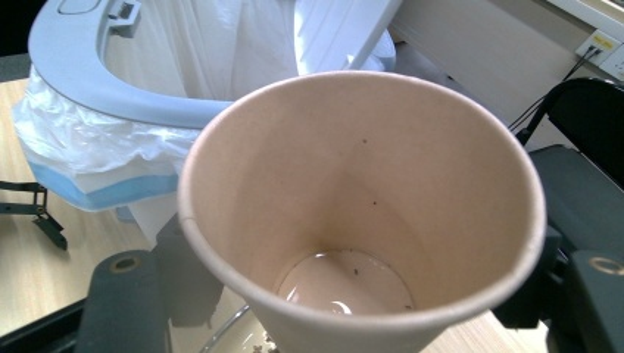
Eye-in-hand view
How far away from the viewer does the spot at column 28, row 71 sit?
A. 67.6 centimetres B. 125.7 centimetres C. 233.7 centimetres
B
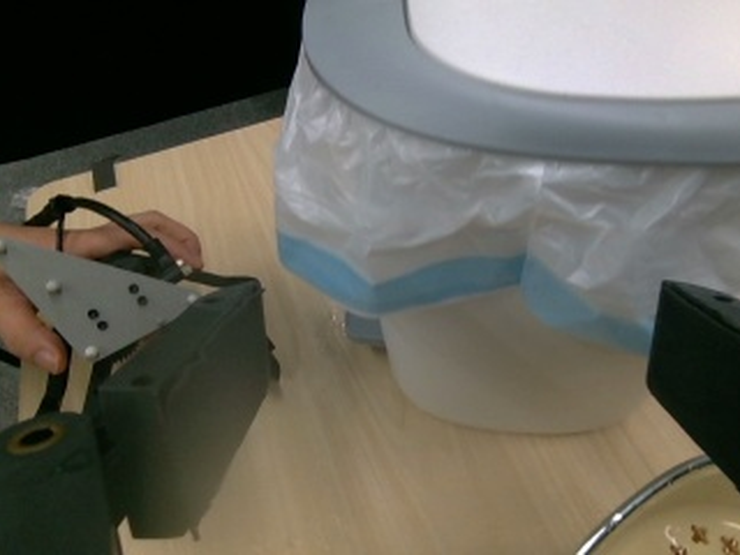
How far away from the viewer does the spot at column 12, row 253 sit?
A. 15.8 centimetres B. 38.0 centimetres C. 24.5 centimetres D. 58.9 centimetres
C
